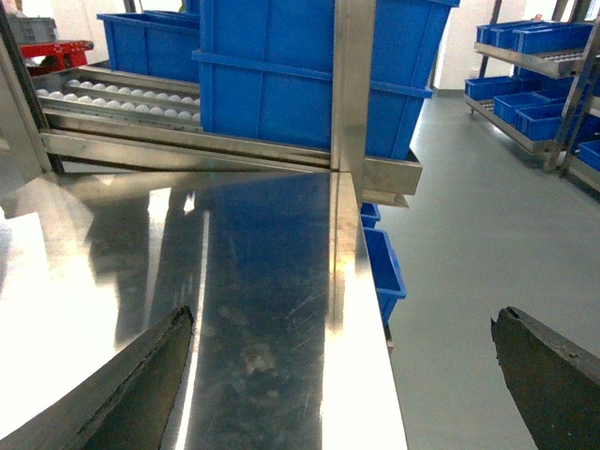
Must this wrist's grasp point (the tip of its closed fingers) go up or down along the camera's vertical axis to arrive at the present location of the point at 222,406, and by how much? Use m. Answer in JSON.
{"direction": "down", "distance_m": 0.118}

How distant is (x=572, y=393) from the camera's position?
0.072 metres

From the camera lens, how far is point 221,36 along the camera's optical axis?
718 mm

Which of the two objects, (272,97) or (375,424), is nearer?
(375,424)

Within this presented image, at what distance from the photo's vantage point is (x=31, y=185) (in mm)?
697

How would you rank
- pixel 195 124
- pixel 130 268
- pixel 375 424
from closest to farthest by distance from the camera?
pixel 375 424 → pixel 130 268 → pixel 195 124

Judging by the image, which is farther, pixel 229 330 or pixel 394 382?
pixel 229 330

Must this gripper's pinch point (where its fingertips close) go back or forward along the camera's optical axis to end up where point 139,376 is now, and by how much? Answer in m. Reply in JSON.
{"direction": "back", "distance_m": 0.023}

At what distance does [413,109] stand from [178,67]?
2.617 feet

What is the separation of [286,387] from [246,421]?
1.70 inches

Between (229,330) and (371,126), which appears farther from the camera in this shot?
(371,126)

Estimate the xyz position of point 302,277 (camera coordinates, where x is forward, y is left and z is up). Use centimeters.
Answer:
(45.5, 0.5, -5.3)

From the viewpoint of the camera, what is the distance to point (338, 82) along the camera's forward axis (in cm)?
65.9

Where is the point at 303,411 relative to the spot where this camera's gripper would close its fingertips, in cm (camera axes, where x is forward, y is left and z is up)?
(19.9, 1.2, -11.9)

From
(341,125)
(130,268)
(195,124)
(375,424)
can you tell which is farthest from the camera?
(195,124)

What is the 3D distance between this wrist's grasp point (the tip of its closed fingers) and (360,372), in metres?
0.255

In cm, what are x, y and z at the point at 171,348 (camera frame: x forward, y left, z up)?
(9.0, 3.3, -2.8)

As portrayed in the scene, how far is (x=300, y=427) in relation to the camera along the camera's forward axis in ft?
0.946

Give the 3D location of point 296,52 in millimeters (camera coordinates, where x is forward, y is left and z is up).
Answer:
(720, 19, 349)

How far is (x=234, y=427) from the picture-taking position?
11.41 inches

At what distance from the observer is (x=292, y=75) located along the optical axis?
2.421 ft

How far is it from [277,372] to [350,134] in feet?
1.629

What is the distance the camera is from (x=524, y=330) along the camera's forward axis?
0.084 metres

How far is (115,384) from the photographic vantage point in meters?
0.073

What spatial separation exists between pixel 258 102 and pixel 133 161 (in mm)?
281

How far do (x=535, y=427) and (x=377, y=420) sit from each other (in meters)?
0.233

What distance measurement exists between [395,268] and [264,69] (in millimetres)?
707
